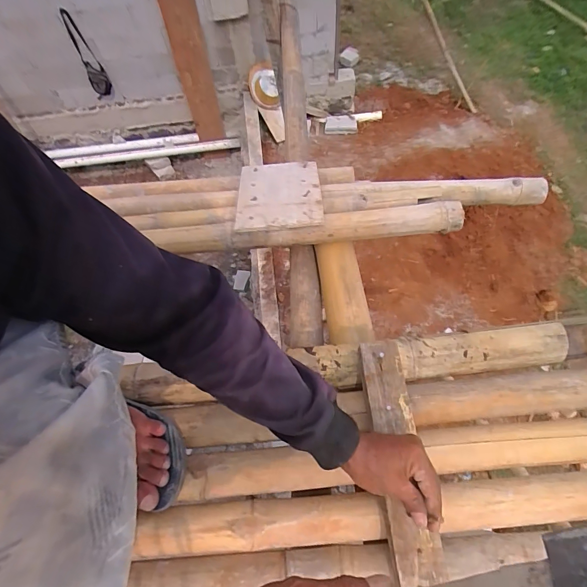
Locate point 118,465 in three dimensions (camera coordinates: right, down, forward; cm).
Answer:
(-9.5, 9.3, 19.7)

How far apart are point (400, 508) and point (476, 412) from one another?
0.607 ft

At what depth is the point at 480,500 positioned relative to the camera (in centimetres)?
48.0

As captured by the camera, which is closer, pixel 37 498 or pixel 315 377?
pixel 37 498

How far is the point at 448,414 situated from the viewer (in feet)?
1.743

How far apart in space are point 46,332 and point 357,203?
2.000 feet

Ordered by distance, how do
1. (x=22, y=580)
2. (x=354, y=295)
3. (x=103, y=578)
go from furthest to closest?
1. (x=354, y=295)
2. (x=103, y=578)
3. (x=22, y=580)

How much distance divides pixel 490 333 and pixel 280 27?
1.461m

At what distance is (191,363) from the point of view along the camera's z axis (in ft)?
1.190

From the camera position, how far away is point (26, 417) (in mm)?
178

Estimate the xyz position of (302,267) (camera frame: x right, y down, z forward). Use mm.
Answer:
(21, -57, 776)

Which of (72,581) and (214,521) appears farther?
(214,521)

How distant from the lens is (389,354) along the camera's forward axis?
1.715 feet

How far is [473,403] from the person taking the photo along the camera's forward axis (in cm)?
53.0

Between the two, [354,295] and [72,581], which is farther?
[354,295]

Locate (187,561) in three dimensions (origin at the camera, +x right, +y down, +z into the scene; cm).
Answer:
(-13.8, 34.9, 47.2)

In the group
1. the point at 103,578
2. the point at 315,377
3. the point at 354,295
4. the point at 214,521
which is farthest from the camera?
the point at 354,295

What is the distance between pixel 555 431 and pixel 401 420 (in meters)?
0.240

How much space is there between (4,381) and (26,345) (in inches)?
1.70

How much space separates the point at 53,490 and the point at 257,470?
0.392 m

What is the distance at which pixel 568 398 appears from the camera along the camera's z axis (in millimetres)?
538

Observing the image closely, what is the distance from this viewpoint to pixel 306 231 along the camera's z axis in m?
0.697

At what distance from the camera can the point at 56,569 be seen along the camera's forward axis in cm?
14.2
